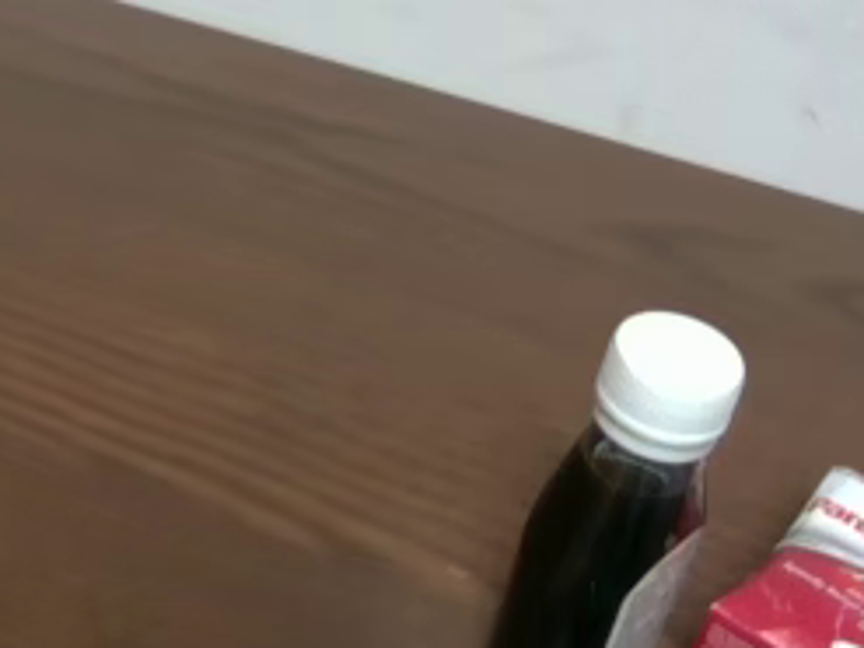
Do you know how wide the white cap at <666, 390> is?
It's about 1.1 inches across.

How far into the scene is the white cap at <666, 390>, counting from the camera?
It's roughly 9.4 inches from the lens.

